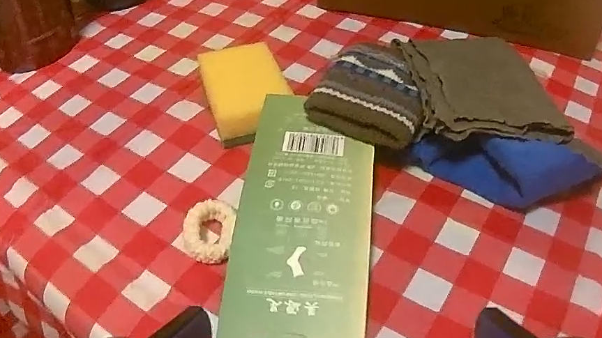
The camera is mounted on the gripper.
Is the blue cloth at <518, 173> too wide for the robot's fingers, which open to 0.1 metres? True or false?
false

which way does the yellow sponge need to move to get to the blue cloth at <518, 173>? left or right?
right

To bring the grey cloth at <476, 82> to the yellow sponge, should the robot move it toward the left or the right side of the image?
left

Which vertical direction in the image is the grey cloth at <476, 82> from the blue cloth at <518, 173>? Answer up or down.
up

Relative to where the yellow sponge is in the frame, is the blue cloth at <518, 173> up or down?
down

